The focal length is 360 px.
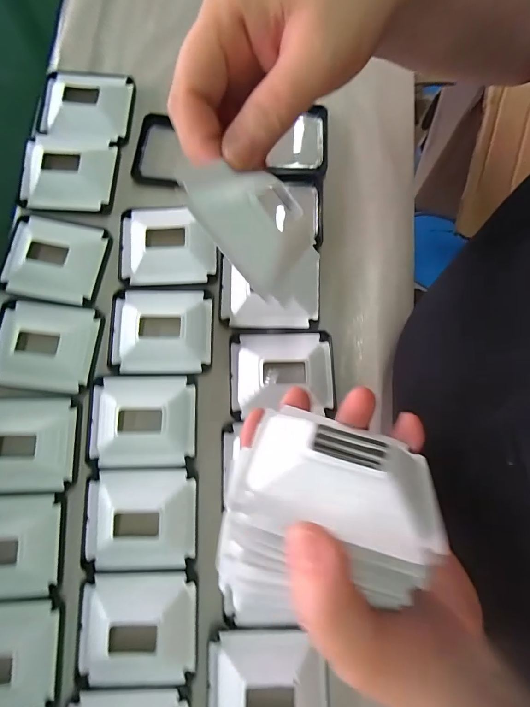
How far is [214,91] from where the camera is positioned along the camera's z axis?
0.155 m

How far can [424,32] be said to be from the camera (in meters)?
0.194

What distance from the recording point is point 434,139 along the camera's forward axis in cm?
53.3

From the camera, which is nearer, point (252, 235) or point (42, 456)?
point (252, 235)

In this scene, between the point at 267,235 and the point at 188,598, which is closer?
the point at 267,235

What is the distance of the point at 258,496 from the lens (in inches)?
5.32

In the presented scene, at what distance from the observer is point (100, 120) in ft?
1.021

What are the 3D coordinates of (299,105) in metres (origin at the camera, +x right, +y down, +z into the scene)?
(0.015, -0.104, 0.152)

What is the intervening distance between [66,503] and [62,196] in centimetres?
24.3

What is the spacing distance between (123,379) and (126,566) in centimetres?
13.1

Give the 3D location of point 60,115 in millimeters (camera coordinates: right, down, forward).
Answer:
(-174, -202, 306)

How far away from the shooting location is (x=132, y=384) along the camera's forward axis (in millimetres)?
272

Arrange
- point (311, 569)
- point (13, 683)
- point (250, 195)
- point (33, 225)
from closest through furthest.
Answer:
point (311, 569)
point (250, 195)
point (13, 683)
point (33, 225)

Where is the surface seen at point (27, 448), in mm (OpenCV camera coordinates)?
(-167, 67, 254)

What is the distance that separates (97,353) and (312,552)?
8.92 inches

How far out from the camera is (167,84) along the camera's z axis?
1.106ft

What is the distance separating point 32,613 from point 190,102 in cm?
32.3

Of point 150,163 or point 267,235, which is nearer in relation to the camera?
point 267,235

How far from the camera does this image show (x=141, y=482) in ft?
0.846

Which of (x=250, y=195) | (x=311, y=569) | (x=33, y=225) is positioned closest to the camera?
(x=311, y=569)

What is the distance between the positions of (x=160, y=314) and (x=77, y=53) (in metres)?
0.265

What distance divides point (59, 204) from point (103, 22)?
0.185 m

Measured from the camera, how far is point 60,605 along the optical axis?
0.820 feet
